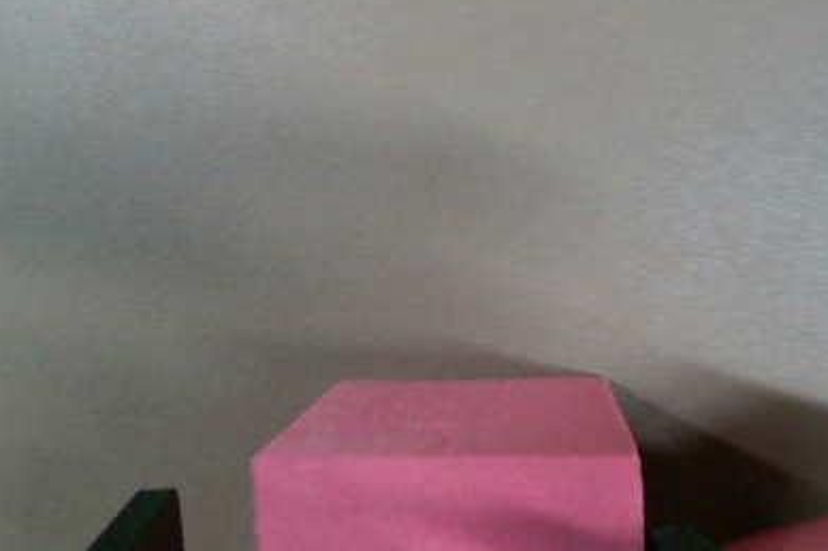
### How far must I translate sideways so my jaws align with the pink block at (449,524) in m?
Right: 0.006 m.

